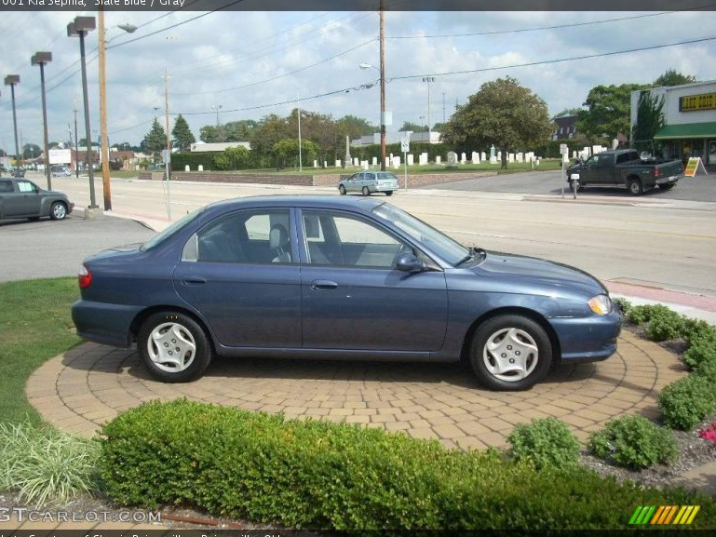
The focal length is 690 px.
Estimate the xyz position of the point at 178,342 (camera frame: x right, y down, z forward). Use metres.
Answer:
(-1.52, 0.63, 5.81)

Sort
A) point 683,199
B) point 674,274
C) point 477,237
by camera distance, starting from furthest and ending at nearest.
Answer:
point 683,199
point 477,237
point 674,274

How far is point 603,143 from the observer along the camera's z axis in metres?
77.2

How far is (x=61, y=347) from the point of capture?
22.8 feet

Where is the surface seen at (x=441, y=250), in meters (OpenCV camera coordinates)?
(0.71, -0.15, 5.89)

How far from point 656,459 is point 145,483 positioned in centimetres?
291

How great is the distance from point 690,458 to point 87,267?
4925 millimetres

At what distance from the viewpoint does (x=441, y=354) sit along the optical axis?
217 inches

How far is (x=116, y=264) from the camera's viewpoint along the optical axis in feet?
19.6

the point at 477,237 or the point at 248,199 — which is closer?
the point at 248,199

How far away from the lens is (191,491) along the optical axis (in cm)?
362

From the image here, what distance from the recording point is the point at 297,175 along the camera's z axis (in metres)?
57.3

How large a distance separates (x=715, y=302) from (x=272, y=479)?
7.74 metres

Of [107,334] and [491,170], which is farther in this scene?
[491,170]

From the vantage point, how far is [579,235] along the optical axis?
17137mm

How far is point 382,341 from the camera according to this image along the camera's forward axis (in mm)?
5536

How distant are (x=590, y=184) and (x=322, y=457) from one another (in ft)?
115

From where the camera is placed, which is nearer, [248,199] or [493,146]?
[248,199]

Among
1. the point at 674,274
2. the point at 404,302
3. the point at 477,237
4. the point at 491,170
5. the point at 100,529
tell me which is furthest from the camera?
the point at 491,170

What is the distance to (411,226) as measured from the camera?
619 cm

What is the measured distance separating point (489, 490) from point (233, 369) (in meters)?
3.56

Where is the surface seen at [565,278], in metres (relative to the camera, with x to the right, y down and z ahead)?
(1.70, 0.08, 5.67)

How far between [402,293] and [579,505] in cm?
275
